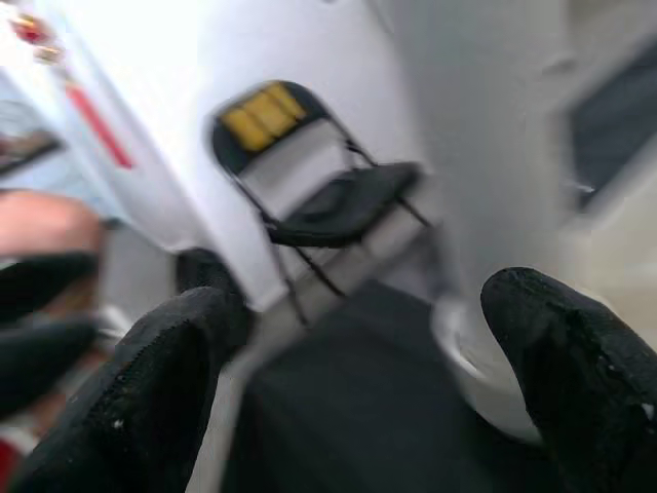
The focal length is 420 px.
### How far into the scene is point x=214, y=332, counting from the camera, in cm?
Depth: 8.8 centimeters.

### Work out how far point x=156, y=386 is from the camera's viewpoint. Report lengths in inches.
Maybe 2.6 inches.

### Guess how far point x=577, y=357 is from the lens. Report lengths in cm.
Looks like 6.8 centimeters.

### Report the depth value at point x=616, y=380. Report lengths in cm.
Estimated at 6.1 centimeters.

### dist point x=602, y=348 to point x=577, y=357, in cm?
Estimated: 0.5 centimeters.

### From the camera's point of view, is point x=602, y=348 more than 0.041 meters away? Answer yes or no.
yes

